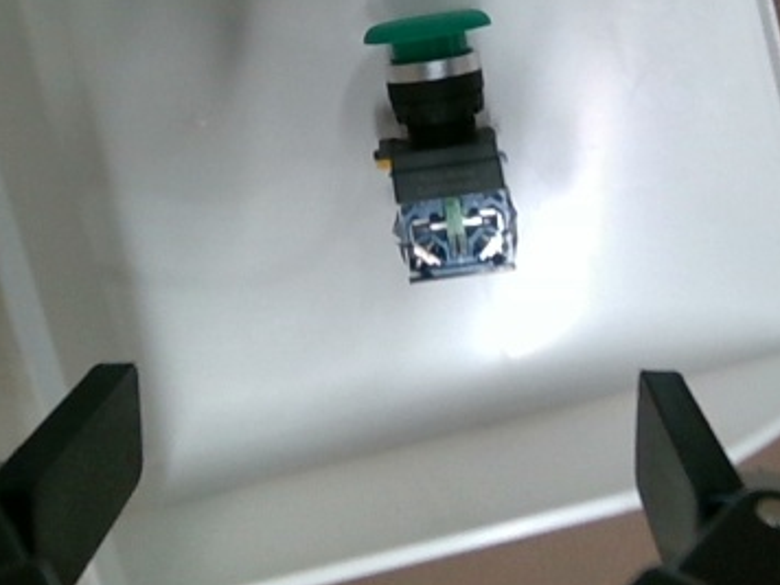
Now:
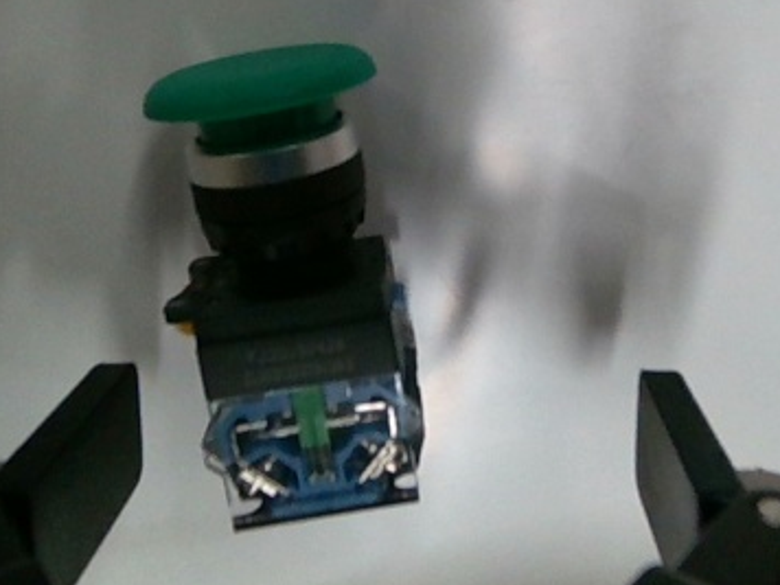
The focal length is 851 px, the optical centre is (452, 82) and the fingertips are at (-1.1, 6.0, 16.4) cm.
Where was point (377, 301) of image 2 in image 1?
[492, 150]
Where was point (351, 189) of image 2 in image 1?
[477, 87]
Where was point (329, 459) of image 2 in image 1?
[464, 242]
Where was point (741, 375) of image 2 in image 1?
[715, 220]
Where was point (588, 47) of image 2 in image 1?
[618, 14]
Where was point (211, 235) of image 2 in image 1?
[398, 112]
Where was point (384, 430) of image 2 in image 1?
[495, 227]
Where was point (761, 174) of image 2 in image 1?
[725, 93]
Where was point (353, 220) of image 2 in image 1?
[477, 106]
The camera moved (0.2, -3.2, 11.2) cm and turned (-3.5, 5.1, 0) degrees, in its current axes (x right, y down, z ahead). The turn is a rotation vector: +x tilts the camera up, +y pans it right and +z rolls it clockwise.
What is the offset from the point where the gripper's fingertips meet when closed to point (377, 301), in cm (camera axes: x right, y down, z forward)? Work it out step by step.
Match in image 1: (492, 150)
Lens distortion: small
Corrected for the turn = (492, 150) rotated by (3.5, -5.1, 0) degrees = (416, 98)
Parallax in y = 98 - 301 = -203 px
Pixels from centre = 98 - 82 = 16 px
Depth = (focal length × move down - pixels from centre × move ahead) / parallax = (851 × (-3.2) - 16 × 11.2) / (-203) = (-2723.2 - 179.2) / (-203) = -2902.4 / (-203) = 14.3 cm
Right of the camera = (x - centre x) × depth / focal length = (377 - 452) × 14.3 / 851 = -1.3 cm
Down from the camera = (y - centre y) × depth / focal length = (301 - 82) × 14.3 / 851 = 3.7 cm
From the fingertips = (right, down, depth) - fingertips = (-1.3, 3.7, 14.3) - (-1.1, 6.0, 16.4) = (-0.2, -2.3, -2.1) cm
If I closed now, would that point be between the fingertips? no
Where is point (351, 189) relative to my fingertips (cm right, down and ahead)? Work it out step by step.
Match in image 1: (477, 87)
Lens distortion: small
Corrected for the turn = (477, 87) rotated by (3.5, -5.1, 0) degrees = (401, 35)
Parallax in y = 35 - 189 = -154 px
Pixels from centre = 35 - 82 = -47 px
Depth = (focal length × move down - pixels from centre × move ahead) / parallax = (851 × (-3.2) - (-47) × 11.2) / (-154) = (-2723.2 - (-526.4)) / (-154) = -2196.8 / (-154) = 14.3 cm
Right of the camera = (x - centre x) × depth / focal length = (351 - 452) × 14.3 / 851 = -1.7 cm
Down from the camera = (y - centre y) × depth / focal length = (189 - 82) × 14.3 / 851 = 1.8 cm
From the fingertips = (right, down, depth) - fingertips = (-1.7, 1.8, 14.3) - (-1.1, 6.0, 16.4) = (-0.6, -4.2, -2.1) cm
If I closed now, would that point be between the fingertips? no
